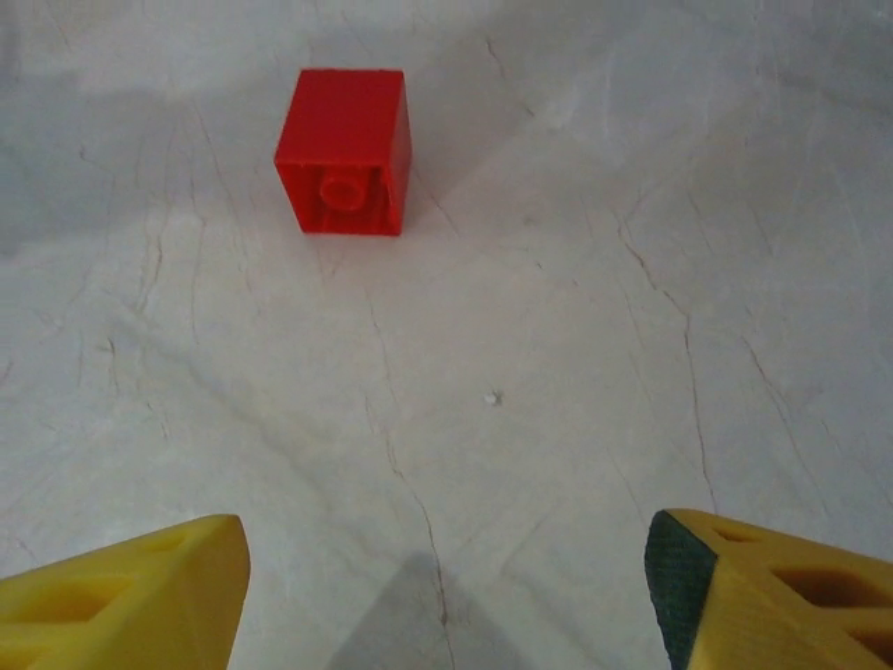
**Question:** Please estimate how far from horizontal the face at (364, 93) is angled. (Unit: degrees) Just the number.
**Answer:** 1

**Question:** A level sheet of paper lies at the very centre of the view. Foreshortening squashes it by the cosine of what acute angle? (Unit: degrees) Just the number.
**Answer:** 28

